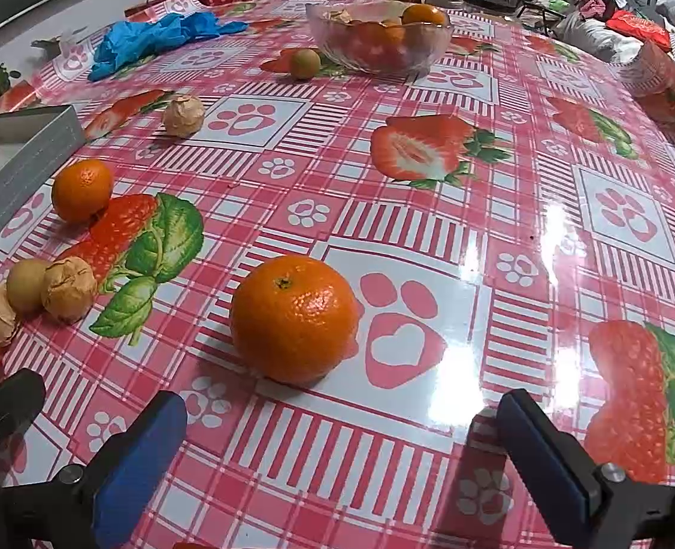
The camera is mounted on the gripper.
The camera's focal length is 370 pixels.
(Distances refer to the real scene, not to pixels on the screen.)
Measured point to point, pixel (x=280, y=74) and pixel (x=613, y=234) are 27.2 centimetres apart.
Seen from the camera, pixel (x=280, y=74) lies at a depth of 27.6 centimetres.
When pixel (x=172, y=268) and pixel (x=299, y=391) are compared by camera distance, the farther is pixel (x=172, y=268).
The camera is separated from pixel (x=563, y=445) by 7.0 centimetres.
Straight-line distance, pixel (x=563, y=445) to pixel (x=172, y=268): 15.5 centimetres.
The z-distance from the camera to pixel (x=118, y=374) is 11.8 centimetres.
